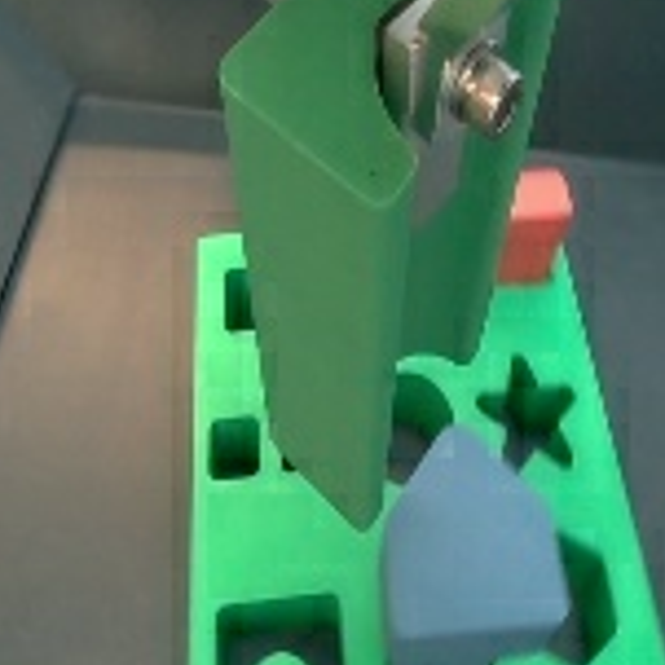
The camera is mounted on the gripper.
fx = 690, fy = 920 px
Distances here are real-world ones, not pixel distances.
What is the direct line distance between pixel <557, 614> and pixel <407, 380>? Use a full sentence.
The 3D distance between pixel <557, 614> and pixel <407, 380> comes to 6.7 inches.
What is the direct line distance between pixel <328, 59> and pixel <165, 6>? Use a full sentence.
The 3D distance between pixel <328, 59> and pixel <165, 6> comes to 16.8 inches.
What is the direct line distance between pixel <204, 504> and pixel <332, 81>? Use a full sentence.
The 3D distance between pixel <204, 504> and pixel <332, 81> comes to 10.8 inches.
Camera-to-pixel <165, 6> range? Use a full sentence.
The camera's distance to pixel <165, 6> comes out to 19.7 inches.
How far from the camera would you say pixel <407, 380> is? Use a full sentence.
The range from the camera to pixel <407, 380> is 15.8 inches.
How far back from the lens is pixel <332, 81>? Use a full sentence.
Seen from the camera, pixel <332, 81> lies at a depth of 4.7 inches.
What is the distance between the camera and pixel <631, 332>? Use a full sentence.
The distance from the camera to pixel <631, 332> is 18.2 inches.
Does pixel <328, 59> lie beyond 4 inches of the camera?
yes
